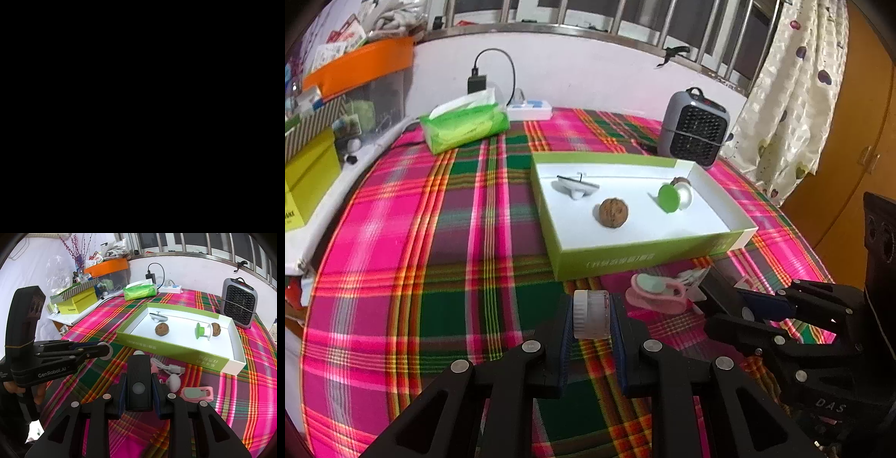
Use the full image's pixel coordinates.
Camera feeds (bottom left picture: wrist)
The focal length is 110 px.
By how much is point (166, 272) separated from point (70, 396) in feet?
2.241

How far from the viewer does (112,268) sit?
0.447 metres

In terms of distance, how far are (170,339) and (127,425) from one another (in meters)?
0.174

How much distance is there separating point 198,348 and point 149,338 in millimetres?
100

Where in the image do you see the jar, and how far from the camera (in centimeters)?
(111,349), 16.4 centimeters

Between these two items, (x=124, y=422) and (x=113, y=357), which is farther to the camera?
(x=113, y=357)

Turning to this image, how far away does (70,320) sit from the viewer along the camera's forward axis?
41.0 cm

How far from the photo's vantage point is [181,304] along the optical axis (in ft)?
1.040

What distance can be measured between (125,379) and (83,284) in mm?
507

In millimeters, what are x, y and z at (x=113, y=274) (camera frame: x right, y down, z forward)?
(-139, -434, 494)

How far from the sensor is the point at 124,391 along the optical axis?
0.307 ft

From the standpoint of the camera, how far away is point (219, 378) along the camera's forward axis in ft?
0.432

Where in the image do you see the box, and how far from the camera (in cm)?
(173, 355), 16.9 cm

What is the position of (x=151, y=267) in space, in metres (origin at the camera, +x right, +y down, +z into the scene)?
(0.084, -0.488, 0.496)

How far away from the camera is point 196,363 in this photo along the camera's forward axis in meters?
0.154

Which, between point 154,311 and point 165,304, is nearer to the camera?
point 165,304

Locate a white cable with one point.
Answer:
(166, 367)

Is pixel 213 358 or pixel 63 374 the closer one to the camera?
pixel 63 374

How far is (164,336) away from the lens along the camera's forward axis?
220 millimetres

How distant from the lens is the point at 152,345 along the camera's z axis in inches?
6.97

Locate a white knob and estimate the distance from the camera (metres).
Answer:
(173,381), 0.126 metres
